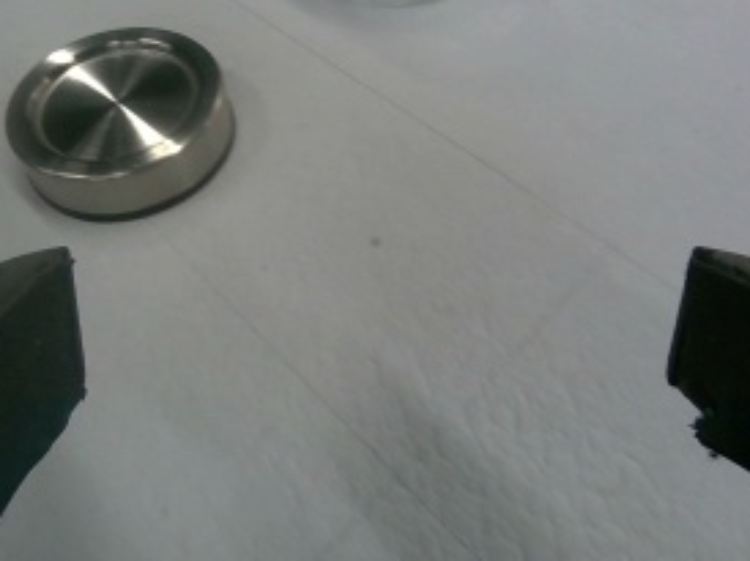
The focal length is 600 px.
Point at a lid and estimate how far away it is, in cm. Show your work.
Location: (121, 116)
Edge pixels: (18, 155), (222, 92)
Apparent span = √((222 - 18)² + (155 - 92)²) = 214 px
Real span ≈ 6.6 cm
Distance = focal length × real span / apparent span = 600 × 6.6 / 214 = 18.5 cm
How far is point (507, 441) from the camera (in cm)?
14.6
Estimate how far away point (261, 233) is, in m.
0.184
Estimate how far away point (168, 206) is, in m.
0.192
